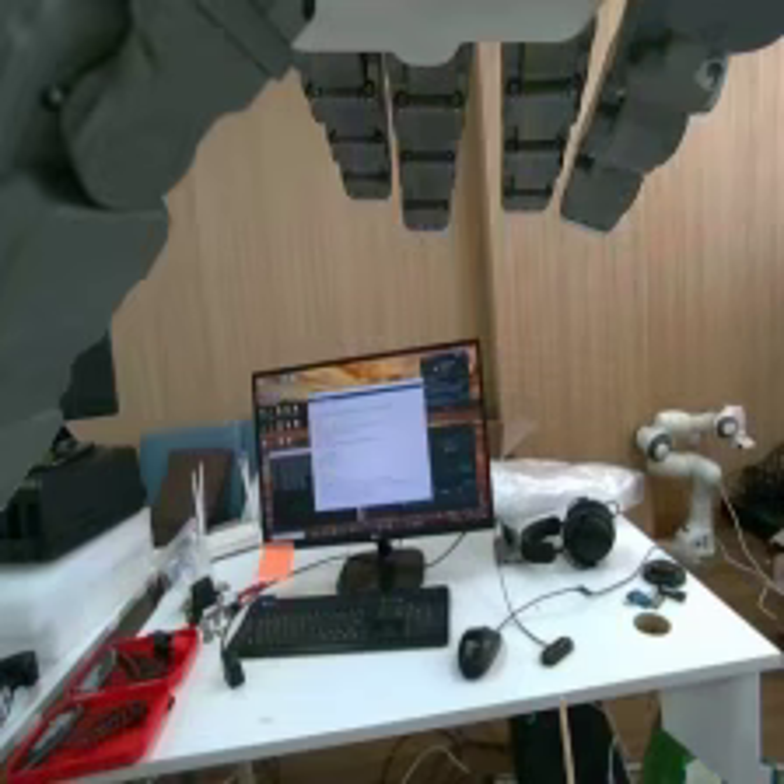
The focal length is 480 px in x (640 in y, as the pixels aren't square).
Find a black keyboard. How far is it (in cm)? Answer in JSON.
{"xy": [344, 624], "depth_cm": 93.7}
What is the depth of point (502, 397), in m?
2.500
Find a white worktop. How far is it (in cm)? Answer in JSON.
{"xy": [334, 712], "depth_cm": 75.9}
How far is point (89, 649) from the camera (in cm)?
101.6
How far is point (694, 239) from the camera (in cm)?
252.6
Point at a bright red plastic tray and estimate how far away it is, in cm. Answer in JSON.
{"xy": [141, 729], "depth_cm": 75.1}
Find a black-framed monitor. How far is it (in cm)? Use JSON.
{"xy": [372, 439], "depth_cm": 108.2}
